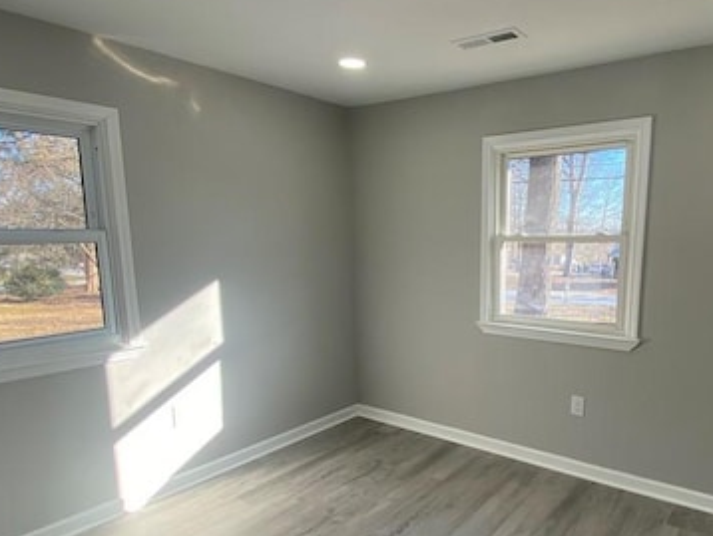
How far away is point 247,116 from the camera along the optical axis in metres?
3.49

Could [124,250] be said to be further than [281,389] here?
No

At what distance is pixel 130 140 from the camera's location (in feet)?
9.85

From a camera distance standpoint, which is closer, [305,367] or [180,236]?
[180,236]

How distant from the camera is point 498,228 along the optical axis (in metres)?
3.35

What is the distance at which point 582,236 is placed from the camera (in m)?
2.95

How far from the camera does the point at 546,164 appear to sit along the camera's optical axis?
3130 mm

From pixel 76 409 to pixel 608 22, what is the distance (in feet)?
10.2

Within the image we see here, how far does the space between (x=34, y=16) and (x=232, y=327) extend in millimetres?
1761

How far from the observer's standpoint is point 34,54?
2.71 meters

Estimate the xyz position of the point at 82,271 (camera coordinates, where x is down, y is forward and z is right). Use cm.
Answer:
(4, 291, -133)

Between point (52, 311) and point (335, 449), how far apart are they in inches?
73.0

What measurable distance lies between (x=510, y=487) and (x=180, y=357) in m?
2.08

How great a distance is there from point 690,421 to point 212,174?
3056 millimetres

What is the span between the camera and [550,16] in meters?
2.24

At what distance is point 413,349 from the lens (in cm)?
387

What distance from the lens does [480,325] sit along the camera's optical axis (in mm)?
3418

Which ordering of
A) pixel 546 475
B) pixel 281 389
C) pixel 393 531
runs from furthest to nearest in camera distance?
1. pixel 281 389
2. pixel 546 475
3. pixel 393 531

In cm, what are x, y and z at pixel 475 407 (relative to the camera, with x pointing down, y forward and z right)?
(99, 351, 85)

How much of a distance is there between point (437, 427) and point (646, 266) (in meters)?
1.92

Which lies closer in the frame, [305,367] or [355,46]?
[355,46]

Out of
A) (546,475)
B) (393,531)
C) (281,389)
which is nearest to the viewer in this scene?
(393,531)

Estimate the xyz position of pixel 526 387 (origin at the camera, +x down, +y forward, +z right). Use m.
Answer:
(0.79, 3.22, 1.13)
